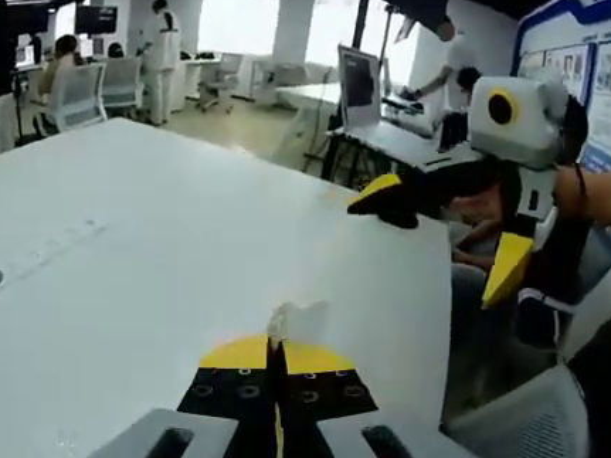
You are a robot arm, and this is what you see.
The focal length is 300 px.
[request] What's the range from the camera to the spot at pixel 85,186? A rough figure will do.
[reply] The spot at pixel 85,186 appears at a camera distance of 52 cm.
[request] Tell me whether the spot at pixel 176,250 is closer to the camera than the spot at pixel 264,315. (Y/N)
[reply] N
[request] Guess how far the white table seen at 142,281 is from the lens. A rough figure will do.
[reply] The white table seen at 142,281 appears at a camera distance of 37 cm.
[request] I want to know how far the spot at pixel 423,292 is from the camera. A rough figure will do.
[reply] Judging by eye, the spot at pixel 423,292 is 47 cm from the camera.
